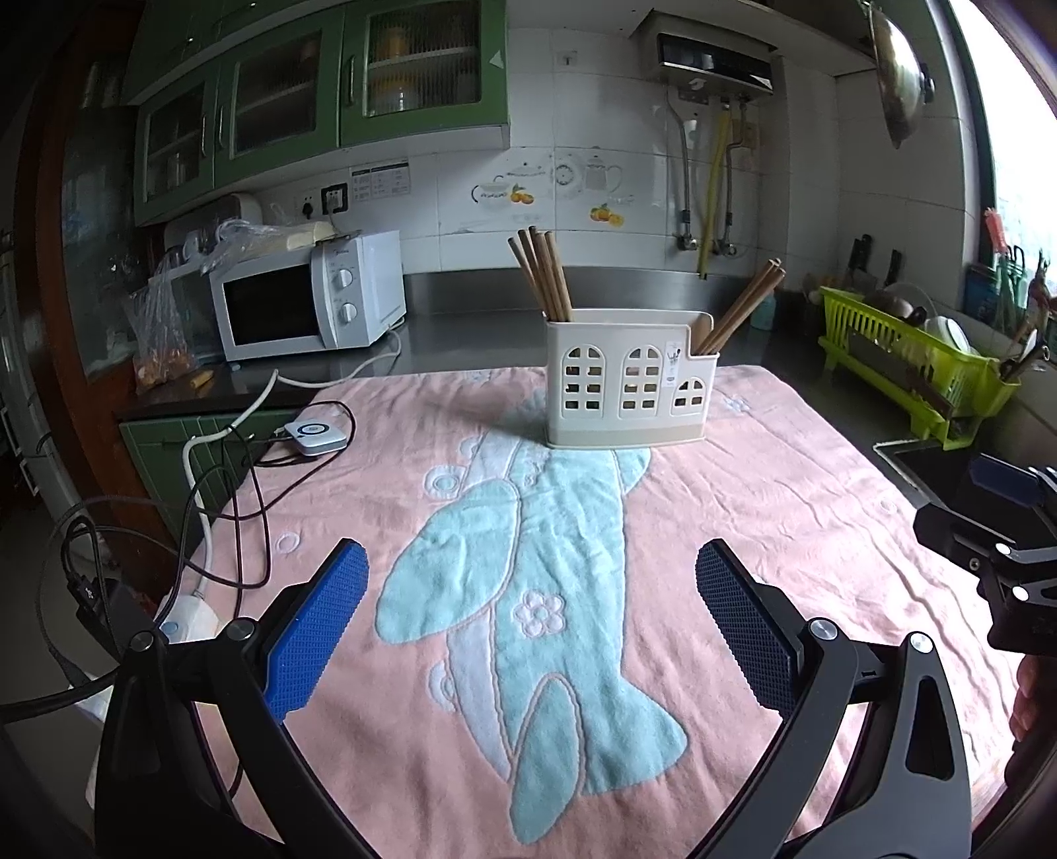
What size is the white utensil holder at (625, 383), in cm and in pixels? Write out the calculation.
Real span ≈ 15.7 cm
Edges: (632, 309), (632, 447)
Span in the image = 447 - 309 = 138 px
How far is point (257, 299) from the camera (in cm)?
75.8
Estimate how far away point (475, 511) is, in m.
0.36
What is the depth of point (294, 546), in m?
0.31
